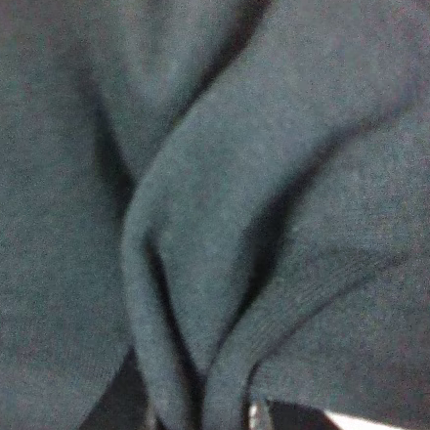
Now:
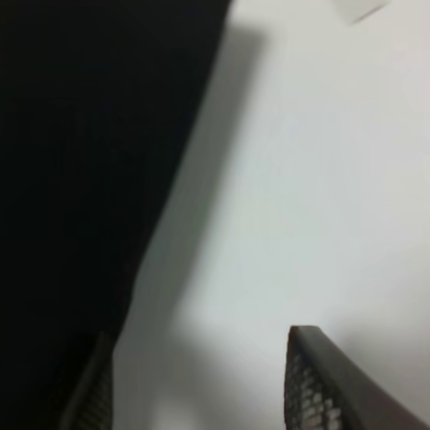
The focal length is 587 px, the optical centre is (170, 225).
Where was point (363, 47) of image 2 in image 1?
out of view
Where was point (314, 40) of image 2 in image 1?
out of view
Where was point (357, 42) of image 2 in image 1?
out of view
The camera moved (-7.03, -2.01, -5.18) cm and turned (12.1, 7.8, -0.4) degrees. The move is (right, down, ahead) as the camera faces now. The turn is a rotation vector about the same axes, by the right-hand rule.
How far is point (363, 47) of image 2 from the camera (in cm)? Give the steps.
Match in image 1: out of view, so can't triangulate
Depth by eye ≈ 13.6 cm
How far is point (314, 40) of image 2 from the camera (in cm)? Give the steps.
Match in image 1: out of view, so can't triangulate
Depth by eye ≈ 13.4 cm
